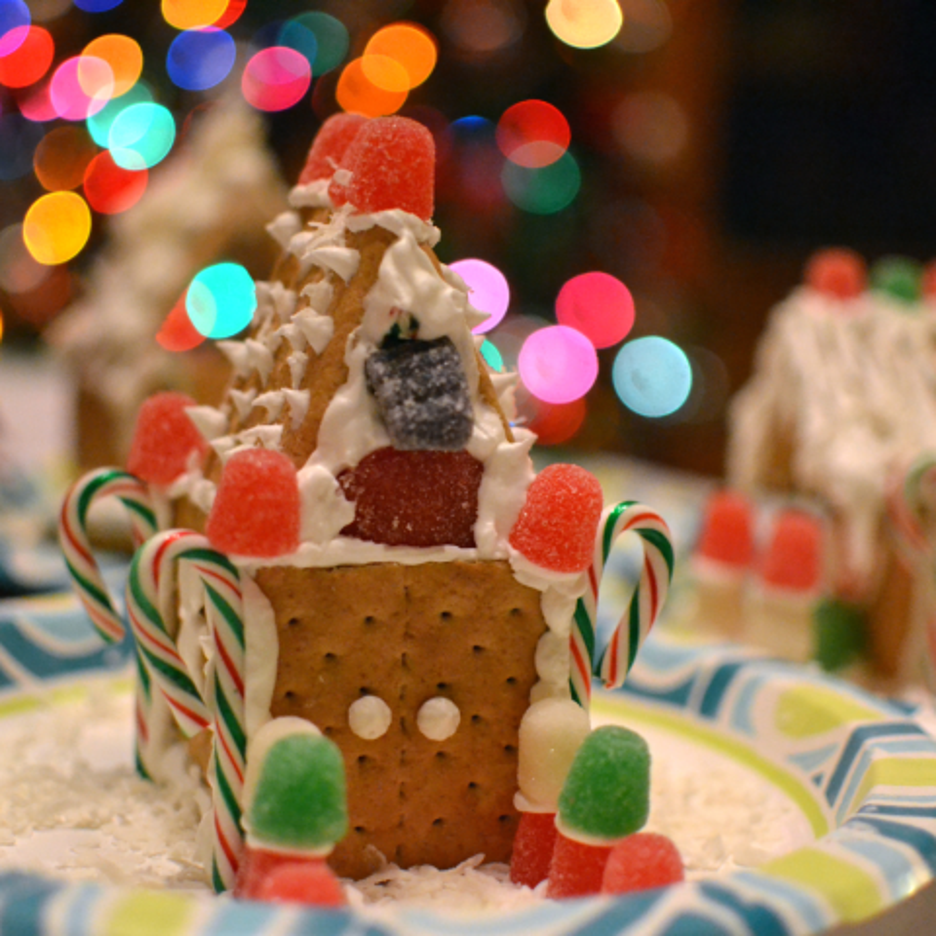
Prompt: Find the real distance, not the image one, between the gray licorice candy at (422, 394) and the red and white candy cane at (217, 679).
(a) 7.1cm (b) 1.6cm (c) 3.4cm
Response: a

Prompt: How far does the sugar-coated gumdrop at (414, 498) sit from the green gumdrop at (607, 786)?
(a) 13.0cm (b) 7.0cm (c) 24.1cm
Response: b

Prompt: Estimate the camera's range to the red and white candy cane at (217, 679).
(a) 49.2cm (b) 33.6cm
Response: b

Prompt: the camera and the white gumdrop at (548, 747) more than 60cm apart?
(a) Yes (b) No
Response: b

